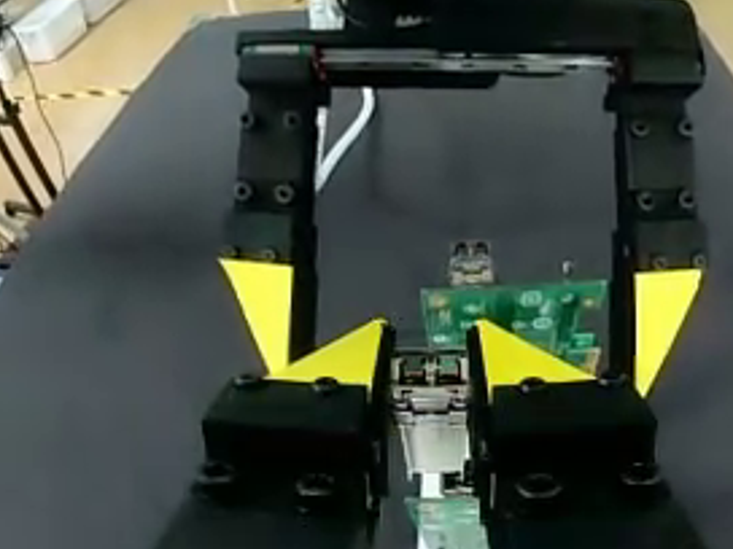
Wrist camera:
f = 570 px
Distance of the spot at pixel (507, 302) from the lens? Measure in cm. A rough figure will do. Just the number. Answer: 20
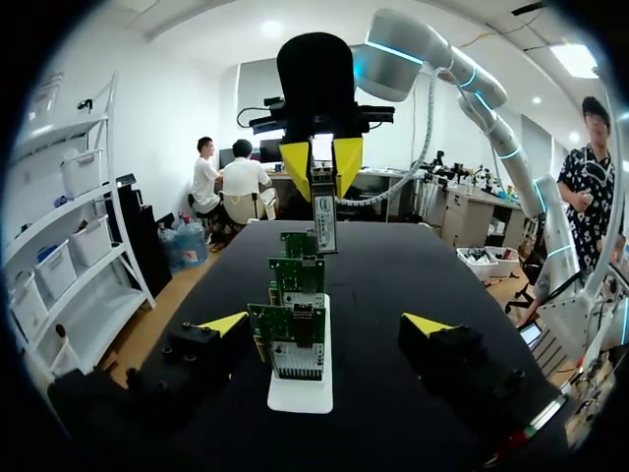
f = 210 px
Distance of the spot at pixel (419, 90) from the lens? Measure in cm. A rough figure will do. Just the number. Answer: 225
